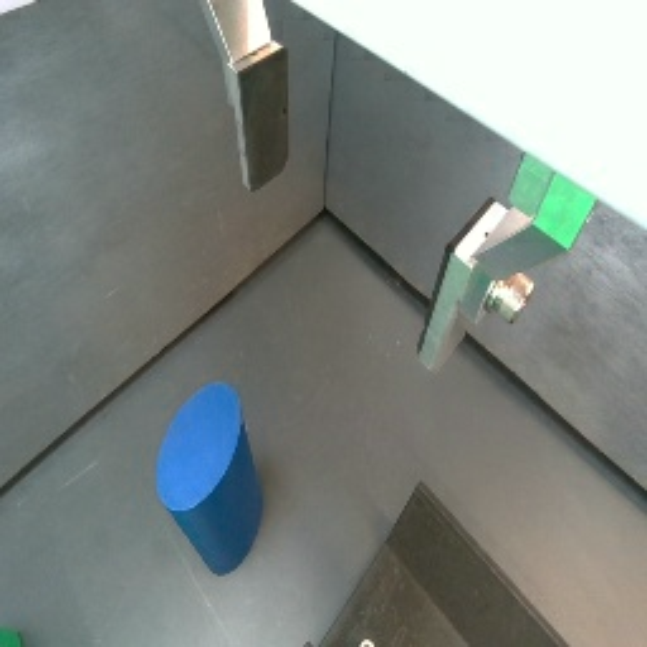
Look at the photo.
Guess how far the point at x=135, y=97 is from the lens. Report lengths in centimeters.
Estimated at 31.2cm.
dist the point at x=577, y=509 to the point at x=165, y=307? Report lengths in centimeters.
Best guess: 33.4cm.
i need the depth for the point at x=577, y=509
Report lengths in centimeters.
27.7cm, roughly.
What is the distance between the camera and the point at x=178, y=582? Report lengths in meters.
It's about 0.257m away.
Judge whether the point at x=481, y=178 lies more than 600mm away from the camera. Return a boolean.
False
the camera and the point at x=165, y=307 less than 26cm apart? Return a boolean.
False
